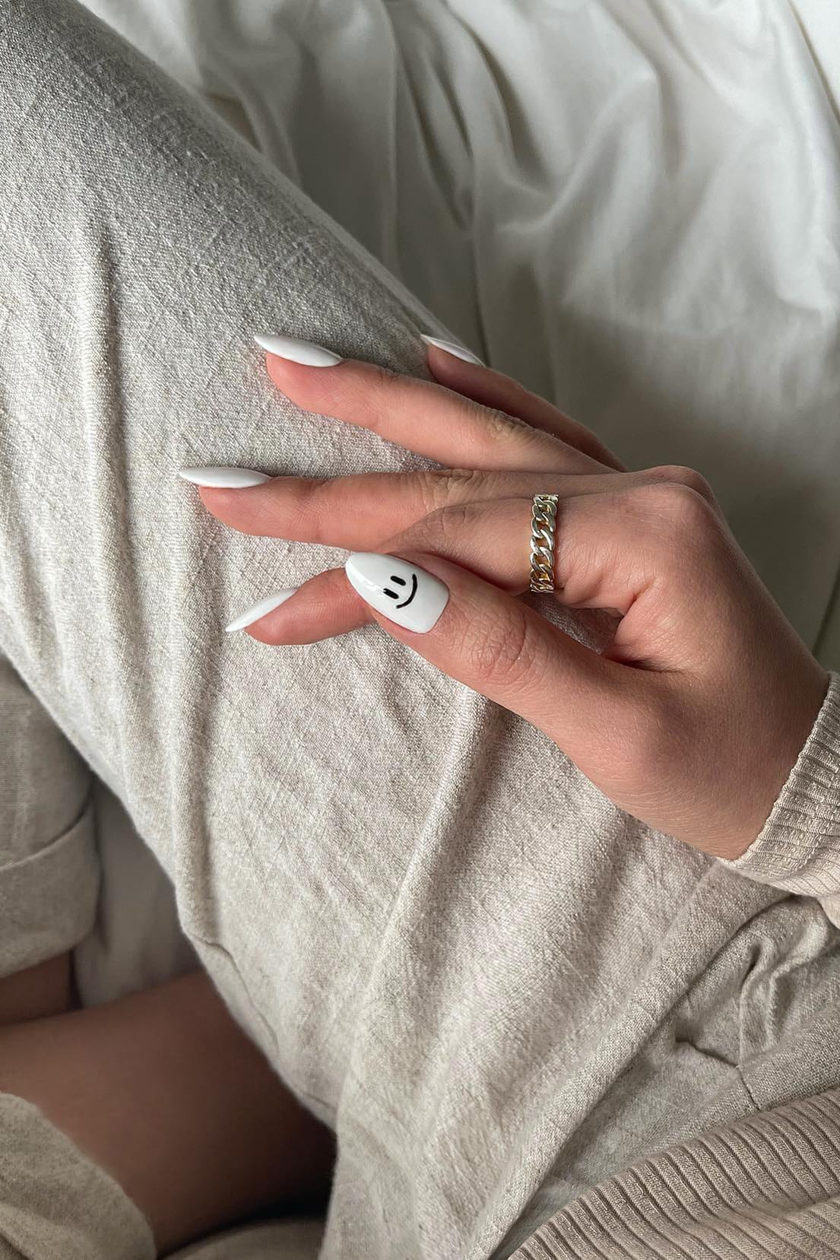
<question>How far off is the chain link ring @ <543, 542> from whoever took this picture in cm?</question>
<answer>27.6 cm.</answer>
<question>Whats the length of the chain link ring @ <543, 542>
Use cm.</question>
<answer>1.9 cm.</answer>
